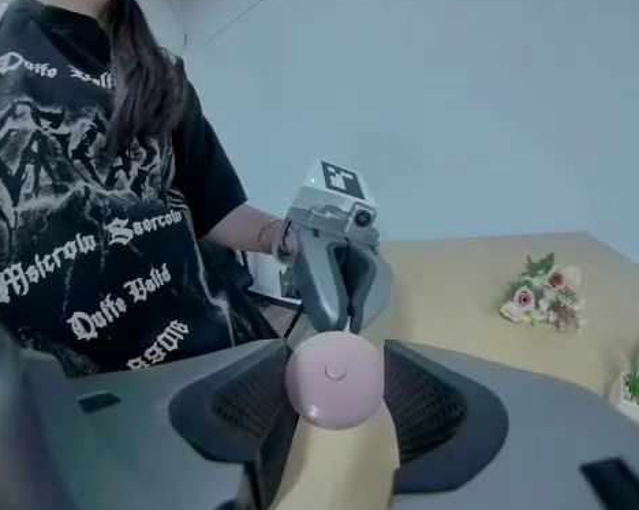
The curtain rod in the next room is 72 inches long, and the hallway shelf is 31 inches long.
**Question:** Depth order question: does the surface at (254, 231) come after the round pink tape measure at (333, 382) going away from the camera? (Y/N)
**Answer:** Y

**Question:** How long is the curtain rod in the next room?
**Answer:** The curtain rod is 72 inches long.

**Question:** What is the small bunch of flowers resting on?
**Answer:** The light wooden table

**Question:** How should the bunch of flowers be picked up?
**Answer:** Gently, without crushing the petals

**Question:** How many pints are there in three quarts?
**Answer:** There are six pints in three quarts.

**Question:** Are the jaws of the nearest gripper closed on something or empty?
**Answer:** They are closed on a round pink object.

